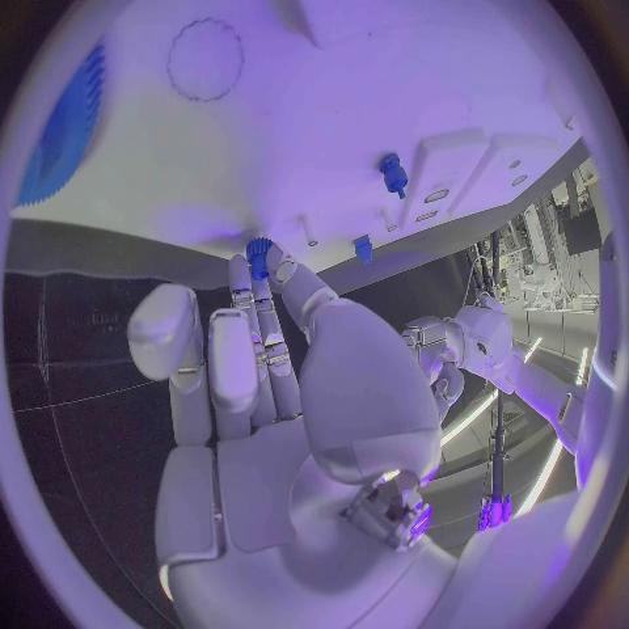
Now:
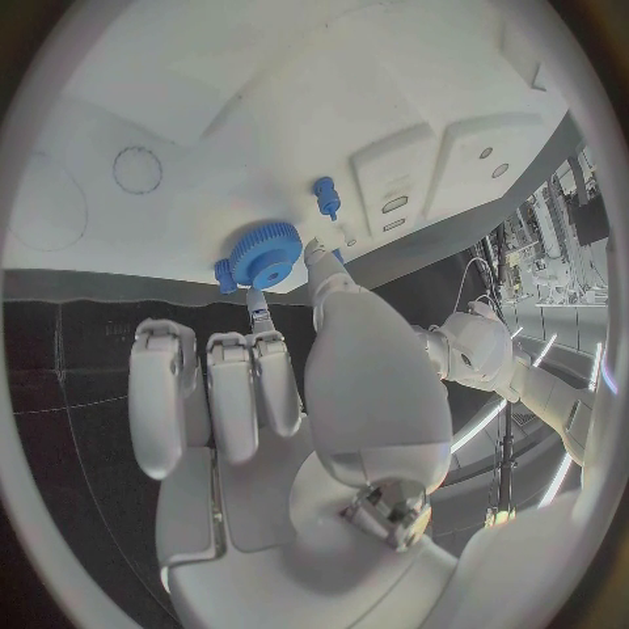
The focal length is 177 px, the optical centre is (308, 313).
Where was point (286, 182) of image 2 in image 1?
[361, 148]
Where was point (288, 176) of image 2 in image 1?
[367, 141]
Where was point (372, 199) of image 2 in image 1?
[423, 187]
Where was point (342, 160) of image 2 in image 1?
[413, 143]
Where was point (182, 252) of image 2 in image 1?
[214, 211]
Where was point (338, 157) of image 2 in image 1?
[413, 138]
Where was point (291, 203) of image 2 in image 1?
[354, 174]
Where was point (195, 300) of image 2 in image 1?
[206, 282]
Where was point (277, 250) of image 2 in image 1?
moved
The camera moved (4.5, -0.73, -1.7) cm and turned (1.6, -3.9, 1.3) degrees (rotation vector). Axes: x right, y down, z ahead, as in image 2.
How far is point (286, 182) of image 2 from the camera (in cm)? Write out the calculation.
Same point in image 1: (361, 148)
Lens distortion: too large to triangulate
Depth by eye ≈ 9.3 cm
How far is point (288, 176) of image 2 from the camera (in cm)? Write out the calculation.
Same point in image 1: (367, 141)
Lens distortion: too large to triangulate
Depth by eye ≈ 8.9 cm
